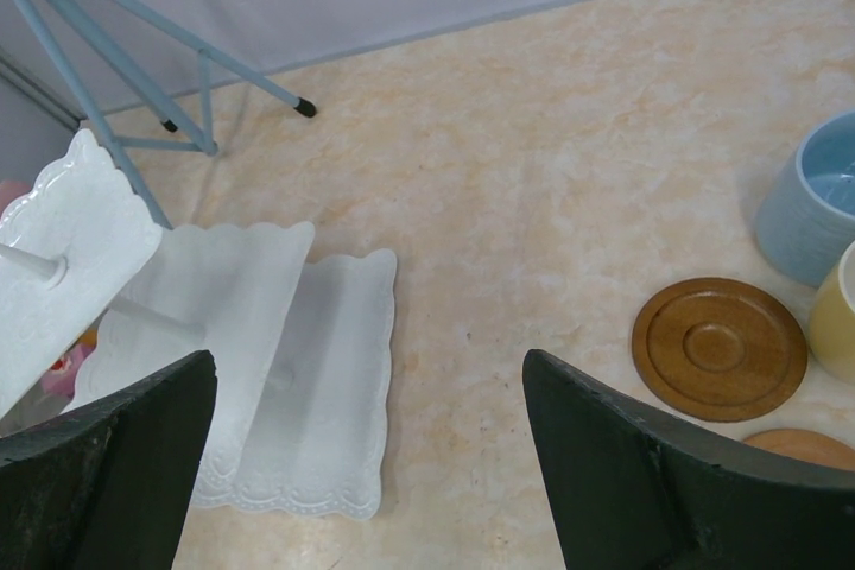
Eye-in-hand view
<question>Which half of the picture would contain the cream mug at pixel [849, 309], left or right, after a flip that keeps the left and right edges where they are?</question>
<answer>right</answer>
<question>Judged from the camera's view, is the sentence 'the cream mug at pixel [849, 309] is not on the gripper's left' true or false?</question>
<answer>true</answer>
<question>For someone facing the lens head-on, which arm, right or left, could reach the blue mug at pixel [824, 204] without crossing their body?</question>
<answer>left</answer>
